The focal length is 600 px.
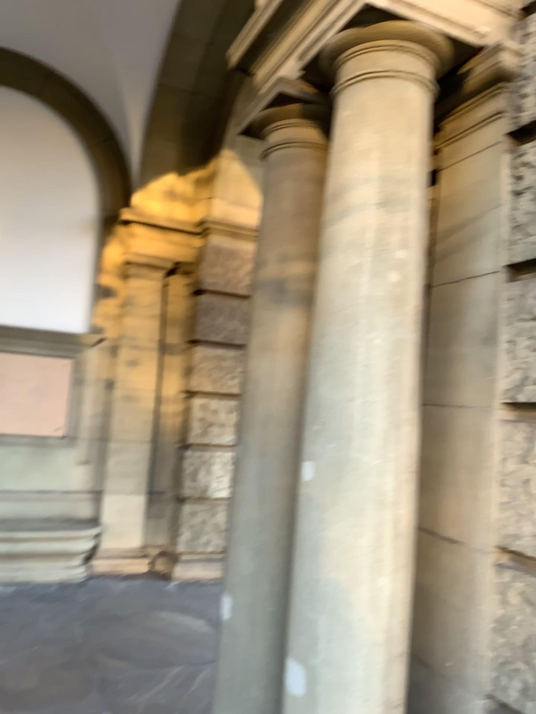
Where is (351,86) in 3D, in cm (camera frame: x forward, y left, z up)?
(218, -31, 95)

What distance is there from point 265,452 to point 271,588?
0.57 m

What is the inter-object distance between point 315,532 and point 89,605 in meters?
3.44

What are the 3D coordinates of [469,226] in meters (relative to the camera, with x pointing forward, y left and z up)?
(2.39, -0.80, 0.49)

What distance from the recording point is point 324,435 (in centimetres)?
207

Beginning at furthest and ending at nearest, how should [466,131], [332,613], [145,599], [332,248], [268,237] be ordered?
[145,599] → [268,237] → [466,131] → [332,248] → [332,613]

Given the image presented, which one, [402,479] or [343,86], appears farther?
[343,86]

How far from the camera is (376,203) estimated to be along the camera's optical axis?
2.06m

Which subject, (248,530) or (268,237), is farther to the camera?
(268,237)

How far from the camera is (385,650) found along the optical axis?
6.30 feet

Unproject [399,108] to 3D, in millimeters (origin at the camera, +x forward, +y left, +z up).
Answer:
(2094, -461, 839)

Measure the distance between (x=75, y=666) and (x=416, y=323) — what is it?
3.06 meters

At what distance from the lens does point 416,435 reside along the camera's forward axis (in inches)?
81.4

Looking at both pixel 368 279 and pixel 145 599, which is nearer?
pixel 368 279

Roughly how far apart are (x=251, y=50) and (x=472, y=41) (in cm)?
128

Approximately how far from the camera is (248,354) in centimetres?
275

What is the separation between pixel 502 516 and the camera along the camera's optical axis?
2105 millimetres

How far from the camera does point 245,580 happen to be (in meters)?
2.56

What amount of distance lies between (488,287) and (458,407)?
0.48 m

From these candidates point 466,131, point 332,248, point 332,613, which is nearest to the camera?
point 332,613

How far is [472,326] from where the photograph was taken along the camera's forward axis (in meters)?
2.33

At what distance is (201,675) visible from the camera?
366cm

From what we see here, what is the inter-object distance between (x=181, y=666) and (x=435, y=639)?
2059 millimetres
